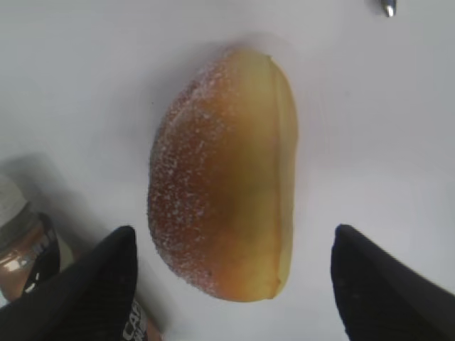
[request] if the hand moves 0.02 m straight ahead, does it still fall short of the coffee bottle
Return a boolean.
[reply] true
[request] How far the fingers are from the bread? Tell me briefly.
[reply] Measured from the fingertips, the bread is 0.027 m away.
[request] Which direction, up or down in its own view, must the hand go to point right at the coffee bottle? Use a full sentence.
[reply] To face the coffee bottle head-on, the arm should shift in its camera frame down.
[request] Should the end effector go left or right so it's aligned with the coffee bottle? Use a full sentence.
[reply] With the gripper as reference, the coffee bottle sits to the left.
